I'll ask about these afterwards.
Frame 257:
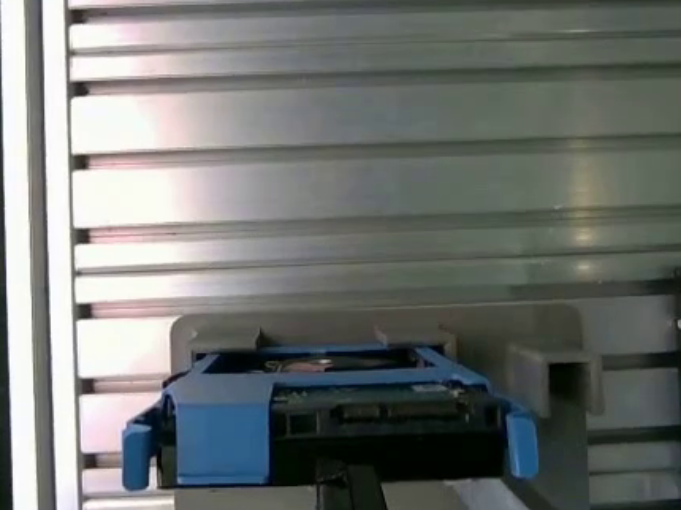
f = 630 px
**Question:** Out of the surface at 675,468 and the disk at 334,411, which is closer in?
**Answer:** the disk at 334,411

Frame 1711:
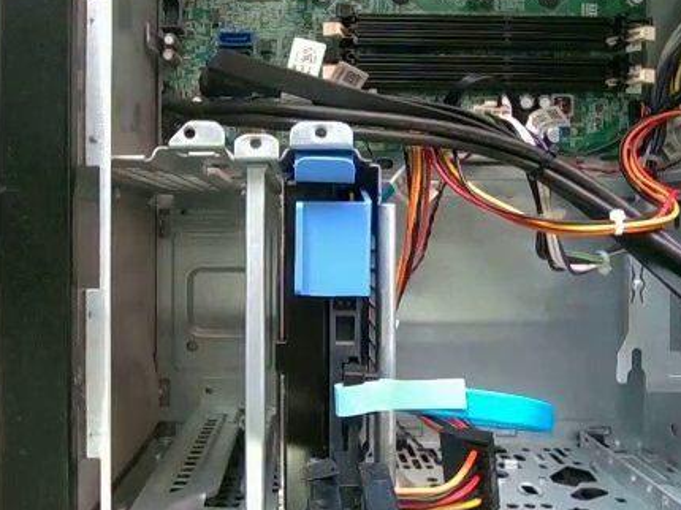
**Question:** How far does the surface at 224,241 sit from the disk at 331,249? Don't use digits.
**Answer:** one hundred sixty millimetres

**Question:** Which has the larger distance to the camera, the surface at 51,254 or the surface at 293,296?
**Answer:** the surface at 293,296

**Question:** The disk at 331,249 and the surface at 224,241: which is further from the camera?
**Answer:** the surface at 224,241

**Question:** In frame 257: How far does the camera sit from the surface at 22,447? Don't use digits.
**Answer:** three hundred twenty-four millimetres

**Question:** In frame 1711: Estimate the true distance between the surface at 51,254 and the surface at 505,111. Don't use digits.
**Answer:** two hundred fourteen millimetres

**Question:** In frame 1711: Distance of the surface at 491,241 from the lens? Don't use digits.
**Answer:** three hundred thirty-four millimetres

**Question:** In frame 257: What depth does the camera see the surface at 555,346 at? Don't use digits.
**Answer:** three hundred twenty-two millimetres

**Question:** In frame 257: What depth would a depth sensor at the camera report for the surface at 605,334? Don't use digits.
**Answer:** three hundred forty-six millimetres

